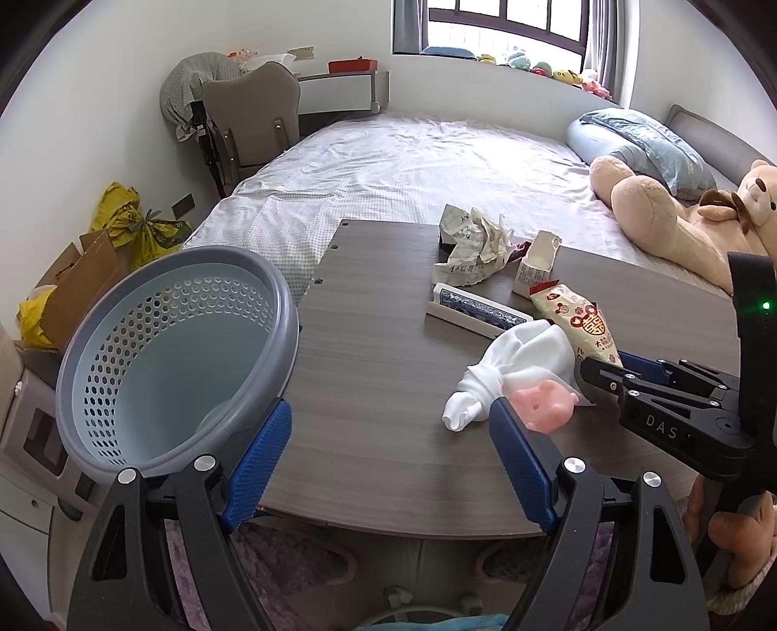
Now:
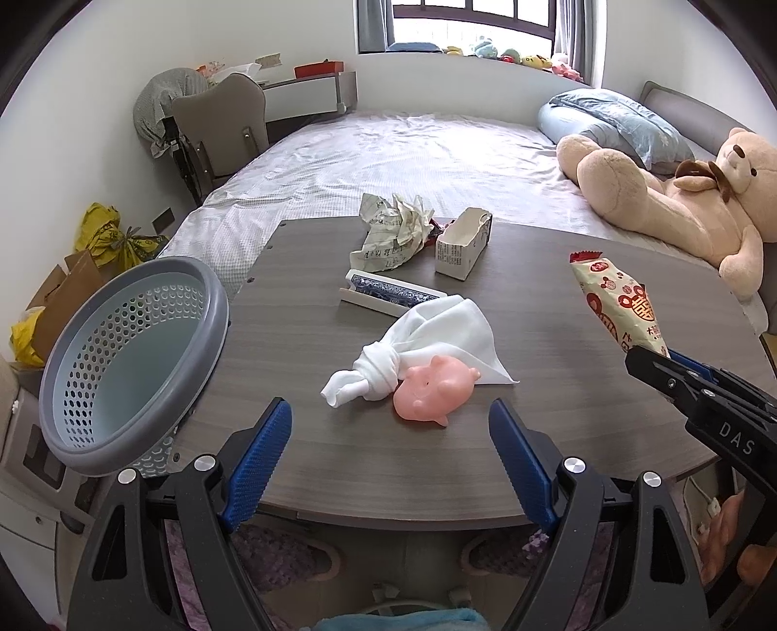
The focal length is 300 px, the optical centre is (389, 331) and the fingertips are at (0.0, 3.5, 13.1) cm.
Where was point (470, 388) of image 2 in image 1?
[571, 411]
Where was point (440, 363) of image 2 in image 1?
[550, 388]
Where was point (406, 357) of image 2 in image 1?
[509, 379]
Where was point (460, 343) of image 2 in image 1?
[551, 367]
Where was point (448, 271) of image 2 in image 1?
[523, 292]
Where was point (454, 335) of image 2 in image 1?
[546, 359]
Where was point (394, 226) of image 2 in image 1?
[478, 243]
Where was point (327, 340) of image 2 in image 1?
[417, 356]
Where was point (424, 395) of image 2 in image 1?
[536, 417]
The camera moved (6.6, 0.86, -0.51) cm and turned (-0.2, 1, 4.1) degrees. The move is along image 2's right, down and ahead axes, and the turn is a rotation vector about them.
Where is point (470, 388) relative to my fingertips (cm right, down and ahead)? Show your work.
In image 1: (571, 411)
Lens distortion: too large to triangulate
Depth ~ 15.9 cm
Right of the camera = (x - centre x) * depth / focal length = (470 - 389) * 15.9 / 300 = 4.3 cm
Down from the camera = (y - centre y) * depth / focal length = (388 - 331) * 15.9 / 300 = 3.0 cm
From the fingertips = (right, down, depth) - fingertips = (4.3, 3.0, 15.9) - (0.0, 3.5, 13.1) = (4.3, -0.5, 2.8) cm
Between the fingers? no
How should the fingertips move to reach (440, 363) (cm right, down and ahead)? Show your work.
In image 1: (550, 388)
Lens distortion: too large to triangulate
Depth ~ 16.3 cm
Right of the camera = (x - centre x) * depth / focal length = (440 - 389) * 16.3 / 300 = 2.8 cm
Down from the camera = (y - centre y) * depth / focal length = (363 - 331) * 16.3 / 300 = 1.7 cm
From the fingertips = (right, down, depth) - fingertips = (2.8, 1.7, 16.3) - (0.0, 3.5, 13.1) = (2.8, -1.8, 3.2) cm
Between the fingers? no
